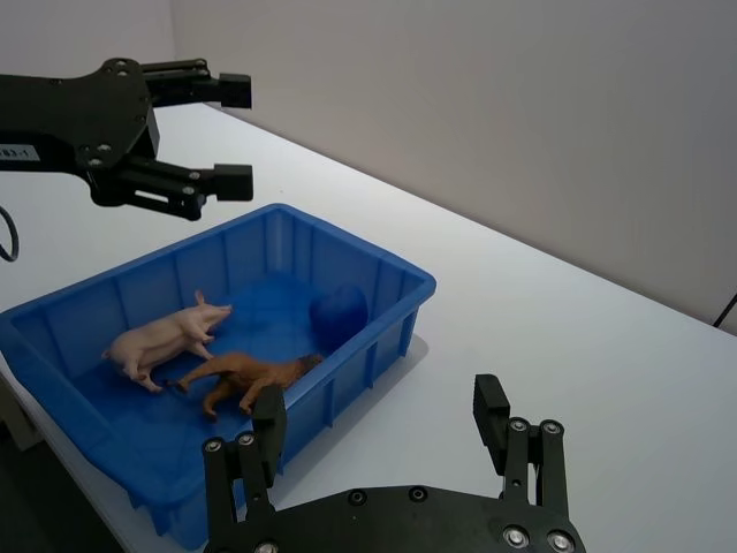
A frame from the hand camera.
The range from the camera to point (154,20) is 0.810 m.
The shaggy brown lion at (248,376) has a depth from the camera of 0.317 m.
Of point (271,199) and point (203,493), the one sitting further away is point (271,199).
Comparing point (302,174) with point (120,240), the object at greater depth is point (302,174).
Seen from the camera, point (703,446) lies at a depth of 0.338 m.
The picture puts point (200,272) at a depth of 0.375 m.
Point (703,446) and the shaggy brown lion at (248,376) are 0.341 m apart.
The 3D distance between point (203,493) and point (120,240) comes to 0.343 m.
